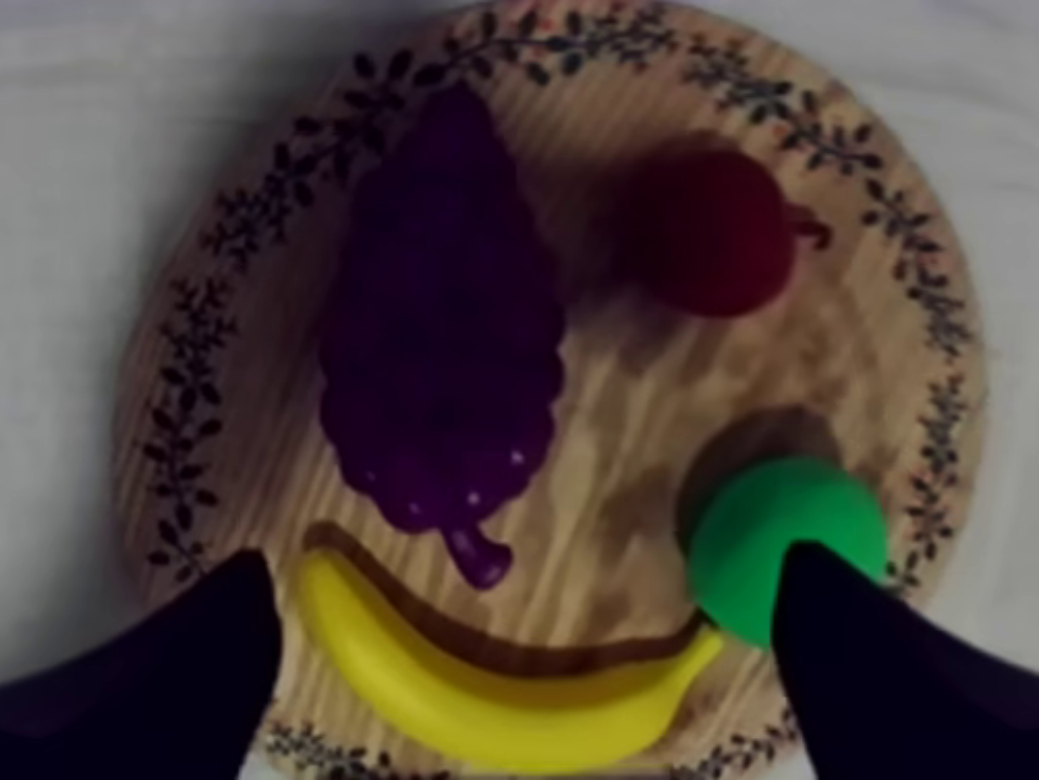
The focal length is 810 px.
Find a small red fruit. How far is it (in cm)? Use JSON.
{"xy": [712, 231], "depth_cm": 20.4}
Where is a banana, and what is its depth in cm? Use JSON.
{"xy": [504, 689], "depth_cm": 24.8}
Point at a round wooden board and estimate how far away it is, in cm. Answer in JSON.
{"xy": [608, 415], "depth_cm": 25.3}
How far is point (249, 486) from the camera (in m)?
0.226
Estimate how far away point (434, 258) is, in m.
0.185
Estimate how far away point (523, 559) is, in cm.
25.9
